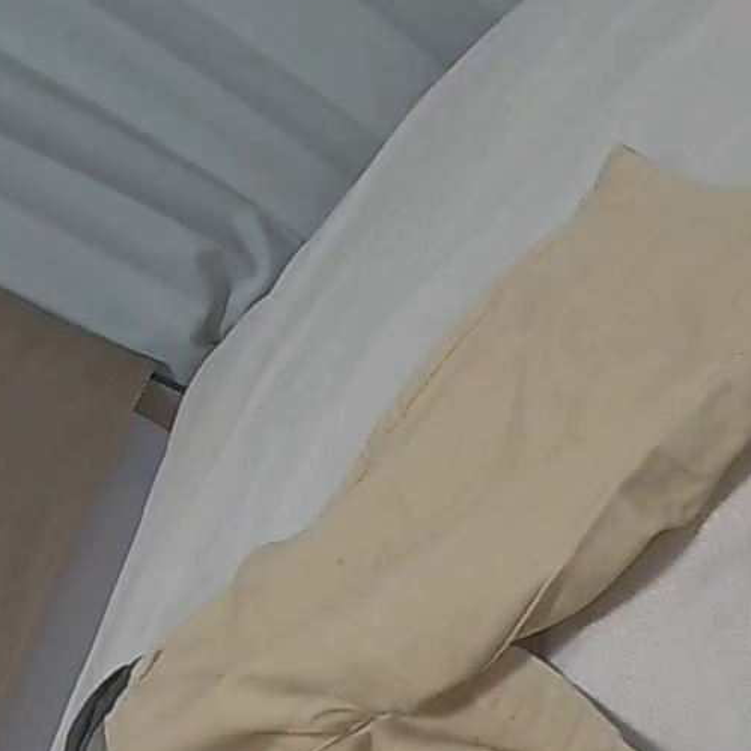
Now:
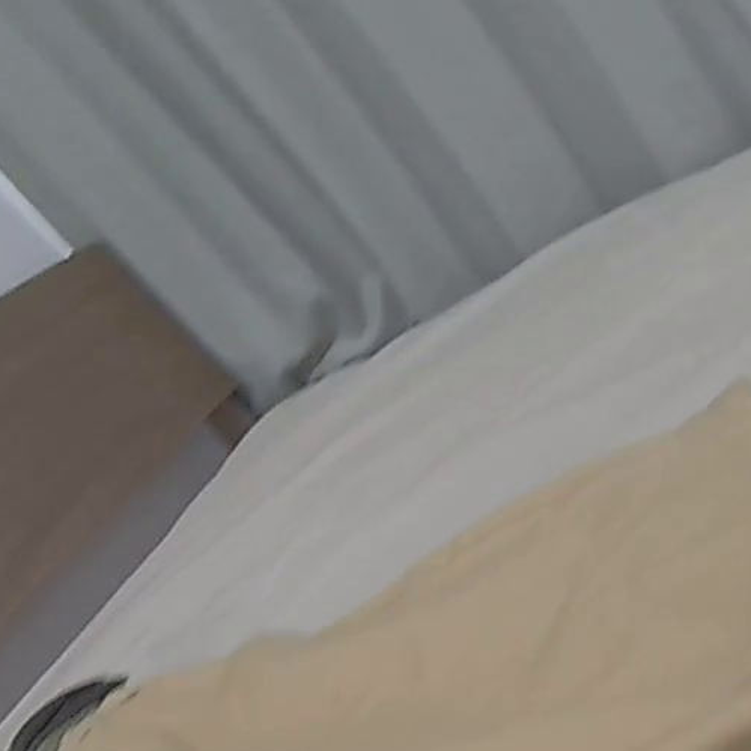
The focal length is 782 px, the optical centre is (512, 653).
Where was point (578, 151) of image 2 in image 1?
[404, 21]
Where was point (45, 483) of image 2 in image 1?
[10, 522]
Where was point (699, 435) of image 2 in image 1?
[594, 210]
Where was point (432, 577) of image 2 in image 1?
[392, 436]
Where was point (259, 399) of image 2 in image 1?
[178, 371]
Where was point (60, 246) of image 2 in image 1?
out of view
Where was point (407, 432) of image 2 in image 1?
[328, 333]
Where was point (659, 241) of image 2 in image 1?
[508, 71]
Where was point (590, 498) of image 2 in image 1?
[512, 303]
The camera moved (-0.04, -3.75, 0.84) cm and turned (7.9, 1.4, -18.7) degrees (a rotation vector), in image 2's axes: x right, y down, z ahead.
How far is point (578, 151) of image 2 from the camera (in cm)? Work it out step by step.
Same point in image 1: (404, 21)
Lens distortion: too large to triangulate
Depth ≈ 100.1 cm
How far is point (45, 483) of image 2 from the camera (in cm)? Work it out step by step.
Same point in image 1: (10, 522)
Lens distortion: too large to triangulate
Depth ≈ 109.2 cm
